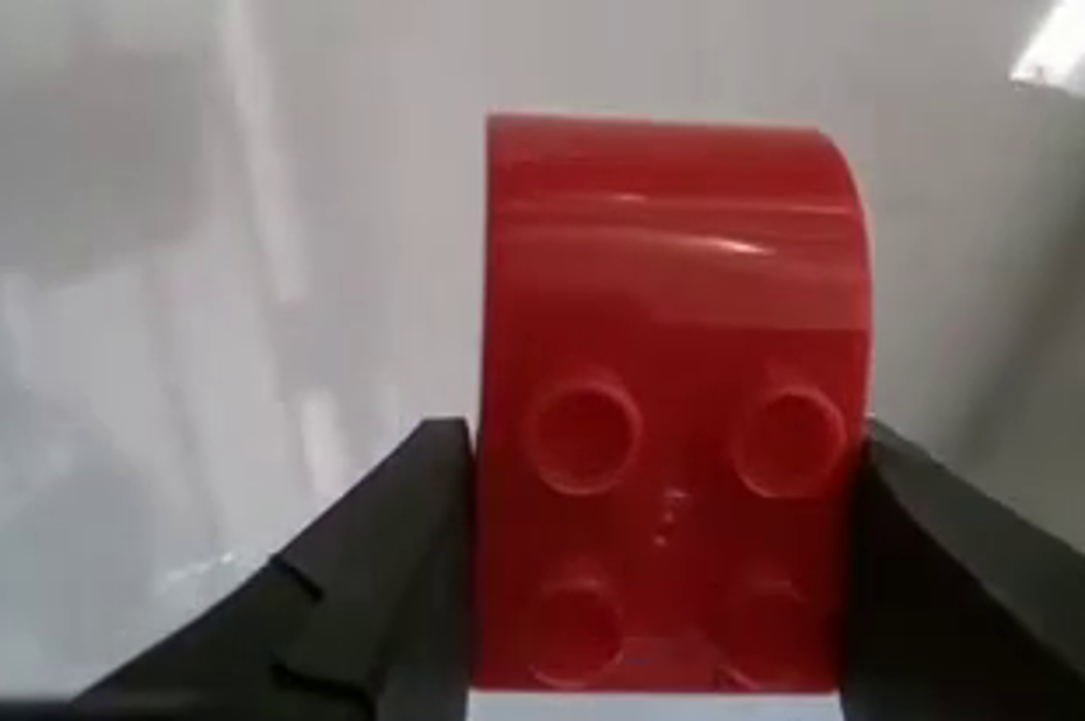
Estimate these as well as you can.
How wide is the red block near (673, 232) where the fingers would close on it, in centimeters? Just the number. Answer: 3.1
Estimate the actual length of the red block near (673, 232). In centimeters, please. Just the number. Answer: 4.8
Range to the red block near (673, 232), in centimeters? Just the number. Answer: 9.1
